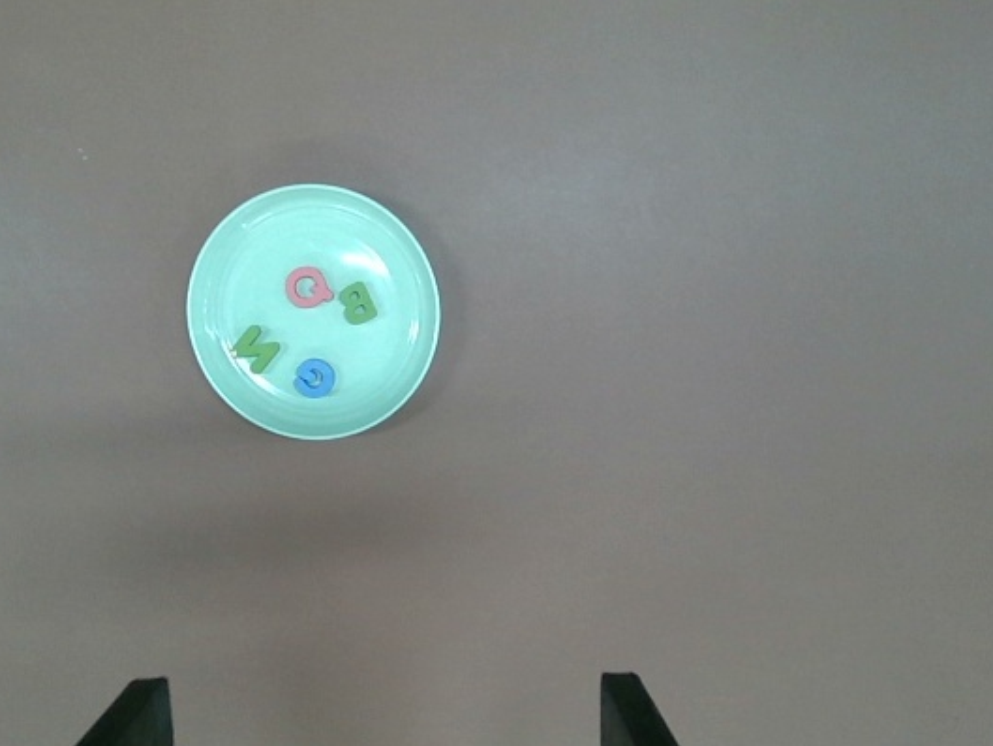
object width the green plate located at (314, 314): 0.20 m.
